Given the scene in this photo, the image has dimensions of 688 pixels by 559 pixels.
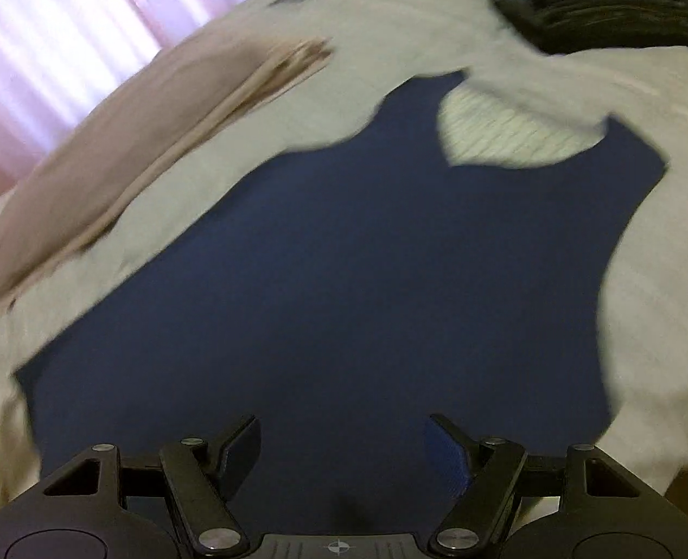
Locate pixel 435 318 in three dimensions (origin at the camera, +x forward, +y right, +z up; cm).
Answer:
(27.1, 6.3, -2.6)

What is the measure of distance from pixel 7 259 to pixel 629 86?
87.9cm

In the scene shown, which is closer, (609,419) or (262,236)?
(609,419)

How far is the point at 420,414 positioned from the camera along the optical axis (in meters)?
0.24

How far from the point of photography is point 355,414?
0.825ft

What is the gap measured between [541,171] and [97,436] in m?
0.47

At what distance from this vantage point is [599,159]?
29.8cm

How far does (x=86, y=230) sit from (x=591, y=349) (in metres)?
0.62

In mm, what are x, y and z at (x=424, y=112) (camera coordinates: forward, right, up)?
(402, 86, 180)

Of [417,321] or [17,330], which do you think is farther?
[17,330]

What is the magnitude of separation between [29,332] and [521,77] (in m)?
0.71

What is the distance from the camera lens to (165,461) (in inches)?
3.24

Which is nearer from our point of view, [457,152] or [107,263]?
[457,152]

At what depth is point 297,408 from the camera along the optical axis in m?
0.27

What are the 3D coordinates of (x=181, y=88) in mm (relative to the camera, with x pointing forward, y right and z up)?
(531, -241, 294)

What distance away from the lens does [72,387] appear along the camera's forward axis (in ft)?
1.16

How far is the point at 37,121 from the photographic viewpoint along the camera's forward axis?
1146 mm

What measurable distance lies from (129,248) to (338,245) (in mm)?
287

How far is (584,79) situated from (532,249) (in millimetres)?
264

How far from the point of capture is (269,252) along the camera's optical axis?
359 mm

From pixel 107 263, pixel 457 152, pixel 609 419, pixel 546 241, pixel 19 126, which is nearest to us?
pixel 609 419

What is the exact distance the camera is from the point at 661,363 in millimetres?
200

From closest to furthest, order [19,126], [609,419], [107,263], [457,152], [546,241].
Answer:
[609,419]
[546,241]
[457,152]
[107,263]
[19,126]
